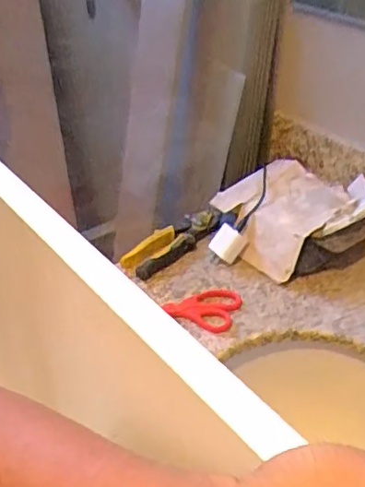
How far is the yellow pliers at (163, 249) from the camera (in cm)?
86.0
